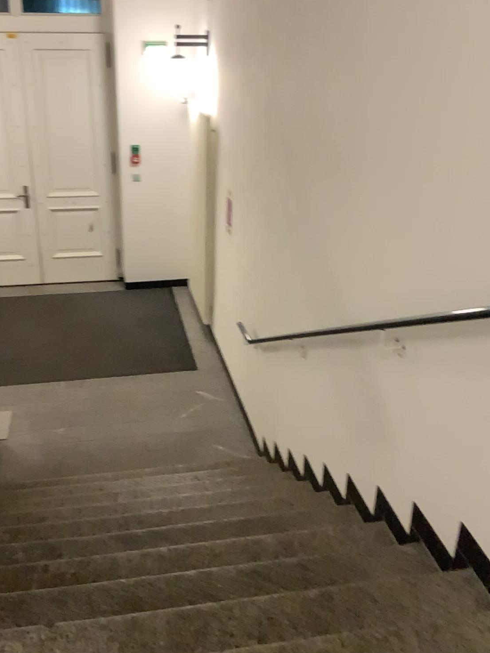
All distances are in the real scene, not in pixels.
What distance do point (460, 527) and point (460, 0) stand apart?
161 centimetres

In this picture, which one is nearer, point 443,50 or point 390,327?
point 443,50

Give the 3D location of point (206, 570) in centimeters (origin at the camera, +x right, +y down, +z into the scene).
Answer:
(-13, 83, 245)

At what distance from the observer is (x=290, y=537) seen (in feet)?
9.31

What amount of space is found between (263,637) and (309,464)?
1.93 m

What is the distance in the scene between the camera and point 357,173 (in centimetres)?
298

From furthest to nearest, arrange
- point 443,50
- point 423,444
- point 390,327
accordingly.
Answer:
1. point 390,327
2. point 423,444
3. point 443,50

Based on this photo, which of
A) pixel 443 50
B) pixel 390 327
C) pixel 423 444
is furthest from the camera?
pixel 390 327

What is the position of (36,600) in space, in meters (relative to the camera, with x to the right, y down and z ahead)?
(-0.64, 0.84, 2.19)

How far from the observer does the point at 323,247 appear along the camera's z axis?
3429 millimetres

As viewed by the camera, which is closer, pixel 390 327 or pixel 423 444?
pixel 423 444

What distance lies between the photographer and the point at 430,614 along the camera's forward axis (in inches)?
78.7

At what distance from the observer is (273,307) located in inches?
169

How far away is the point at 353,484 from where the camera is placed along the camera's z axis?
3255 millimetres

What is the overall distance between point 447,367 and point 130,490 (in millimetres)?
2116

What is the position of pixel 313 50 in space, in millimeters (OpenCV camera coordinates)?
(321, -1293, 3294)

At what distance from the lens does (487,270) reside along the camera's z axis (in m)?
2.08

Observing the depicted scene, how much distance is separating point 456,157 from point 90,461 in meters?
3.35

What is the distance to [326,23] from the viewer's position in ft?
10.4

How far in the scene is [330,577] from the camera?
235 centimetres

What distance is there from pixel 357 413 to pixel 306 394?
2.28 feet

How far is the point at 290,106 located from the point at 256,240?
0.80 meters
